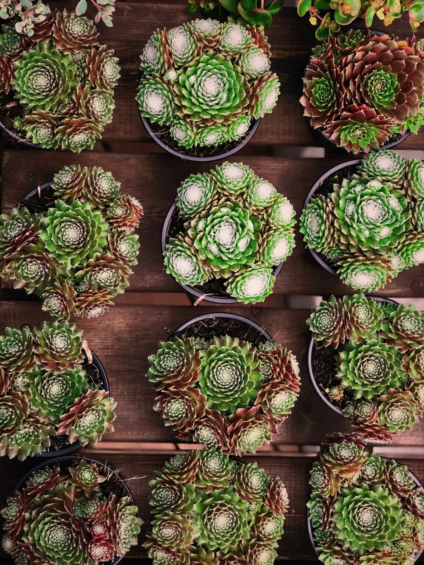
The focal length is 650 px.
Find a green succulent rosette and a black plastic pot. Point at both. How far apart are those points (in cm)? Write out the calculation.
Green succulent rosette: at (370, 215), depth ≈ 51.3 cm
Black plastic pot: at (186, 287), depth ≈ 54.7 cm
Gap across the image ≈ 15.8 cm
Depth gap = 54.7 - 51.3 = 3.4 cm
Distance = sqrt(gap across the image^2 + depth gap^2) = sqrt(15.8^2 + 3.4^2) = 16.2 cm
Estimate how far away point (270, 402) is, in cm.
51.3
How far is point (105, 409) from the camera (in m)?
0.51
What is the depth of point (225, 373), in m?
0.50
